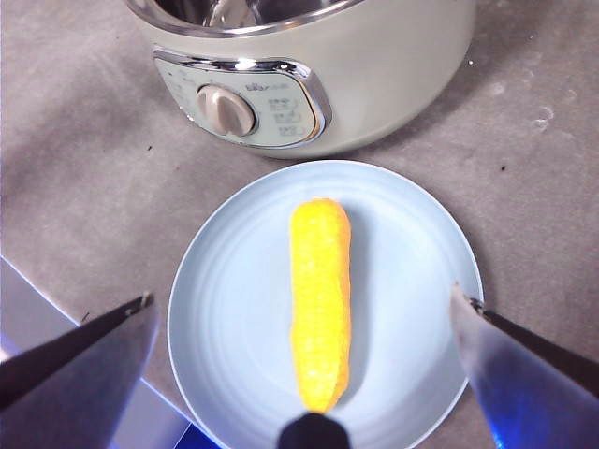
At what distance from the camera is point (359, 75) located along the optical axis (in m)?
0.253

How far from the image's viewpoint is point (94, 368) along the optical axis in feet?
0.259

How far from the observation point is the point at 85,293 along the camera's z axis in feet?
1.110

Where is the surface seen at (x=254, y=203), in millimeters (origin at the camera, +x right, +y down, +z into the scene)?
(-40, -15, 318)

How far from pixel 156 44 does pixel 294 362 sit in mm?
218

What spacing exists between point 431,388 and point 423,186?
14.0 centimetres

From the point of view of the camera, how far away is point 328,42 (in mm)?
230

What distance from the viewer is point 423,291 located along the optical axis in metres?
0.270

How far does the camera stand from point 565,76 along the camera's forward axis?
319mm

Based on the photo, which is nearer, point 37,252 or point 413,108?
point 413,108

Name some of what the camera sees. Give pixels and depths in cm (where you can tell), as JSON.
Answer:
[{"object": "plate", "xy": [225, 309], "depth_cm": 29.8}, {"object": "corn", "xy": [321, 299]}, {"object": "steamer", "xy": [374, 84], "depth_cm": 26.2}]

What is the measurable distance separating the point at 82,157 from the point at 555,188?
15.90 inches

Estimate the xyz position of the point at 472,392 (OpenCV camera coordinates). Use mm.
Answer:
(88, 91, 227)

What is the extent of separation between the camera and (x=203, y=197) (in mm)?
353

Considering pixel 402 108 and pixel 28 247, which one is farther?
pixel 28 247

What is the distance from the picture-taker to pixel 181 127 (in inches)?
15.54

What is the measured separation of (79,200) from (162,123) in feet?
0.340

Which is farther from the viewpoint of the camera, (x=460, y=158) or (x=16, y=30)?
(x=16, y=30)
